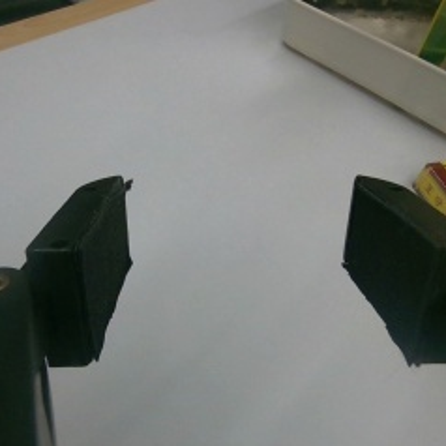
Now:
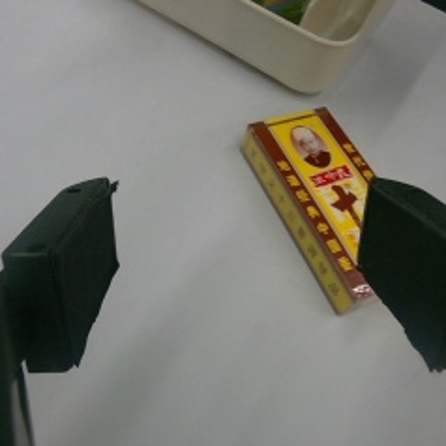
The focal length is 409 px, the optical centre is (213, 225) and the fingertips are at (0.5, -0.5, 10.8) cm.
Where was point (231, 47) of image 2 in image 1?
[401, 102]
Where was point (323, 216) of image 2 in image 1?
out of view
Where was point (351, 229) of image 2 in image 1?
out of view
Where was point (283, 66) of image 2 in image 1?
out of view
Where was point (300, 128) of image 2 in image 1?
out of view
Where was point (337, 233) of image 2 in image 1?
out of view
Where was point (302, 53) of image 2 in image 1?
out of view
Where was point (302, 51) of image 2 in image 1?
out of view
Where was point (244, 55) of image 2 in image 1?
[413, 109]
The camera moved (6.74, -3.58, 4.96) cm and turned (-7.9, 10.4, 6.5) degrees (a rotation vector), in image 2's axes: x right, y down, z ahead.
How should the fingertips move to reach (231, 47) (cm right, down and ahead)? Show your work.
Same point in image 1: (401, 102)
Lens distortion: small
With the camera's turn undone = (401, 102) rotated by (7.9, -10.4, -6.5) degrees = (307, 31)
Disparity in x = 307 − 231 = 76 px
Pixels from centre = 307 − 213 = 94 px
Depth = (focal length × move right − pixels from centre × move ahead) ÷ disparity = (409 × 6.74 − 94 × 4.96) ÷ 76 = (2756.66 − 466.24) ÷ 76 = 2290.42 ÷ 76 = 30.1 cm
Right of the camera = (x − centre x) × depth ÷ focal length = (231 − 213) × 30.1 ÷ 409 = 1.3 cm
Down from the camera = (y − centre y) × depth ÷ focal length = (47 − 225) × 30.1 ÷ 409 = -13.1 cm
From the fingertips = (right, down, depth) − fingertips = (1.3, -13.1, 30.1) − (0.5, -0.5, 10.8) = (0.8, -12.6, 19.3) cm
Between the fingers? no
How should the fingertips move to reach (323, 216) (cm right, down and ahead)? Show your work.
Same point in image 1: out of view, so can't triangulate
Depth by eye ≈ 21.9 cm
Right of the camera = (x − centre x) × depth ÷ focal length = (323 − 213) × 21.9 ÷ 409 = 5.9 cm
Down from the camera = (y − centre y) × depth ÷ focal length = (216 − 225) × 21.9 ÷ 409 = -0.5 cm
From the fingertips = (right, down, depth) − fingertips = (5.9, -0.5, 21.9) − (0.5, -0.5, 10.8) = (5.4, 0.0, 11.1) cm
Between the fingers? no
